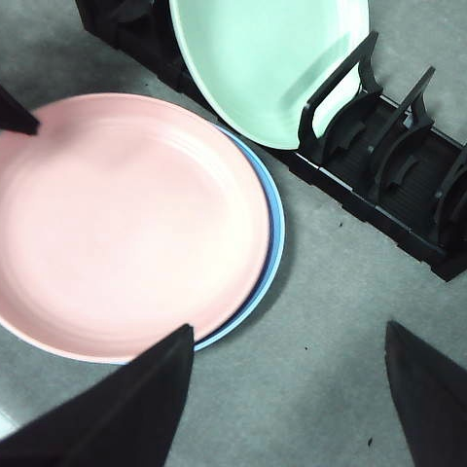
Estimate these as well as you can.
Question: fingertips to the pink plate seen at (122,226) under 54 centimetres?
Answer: Yep.

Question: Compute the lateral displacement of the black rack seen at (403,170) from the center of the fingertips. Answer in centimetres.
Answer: 9.9 centimetres right or so.

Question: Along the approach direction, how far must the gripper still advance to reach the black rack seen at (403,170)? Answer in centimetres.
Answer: About 26.9 centimetres.

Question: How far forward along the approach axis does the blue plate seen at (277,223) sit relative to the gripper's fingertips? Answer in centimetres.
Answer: 20.9 centimetres from the fingertips.

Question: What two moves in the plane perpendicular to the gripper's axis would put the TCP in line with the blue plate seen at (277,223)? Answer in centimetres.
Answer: You'd move 0.9 centimetres left and 4.2 centimetres down.

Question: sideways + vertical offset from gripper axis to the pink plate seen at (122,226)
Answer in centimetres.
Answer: Shift 12.7 centimetres left and 4.5 centimetres down.

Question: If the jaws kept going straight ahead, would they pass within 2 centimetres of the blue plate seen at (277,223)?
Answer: Nope.

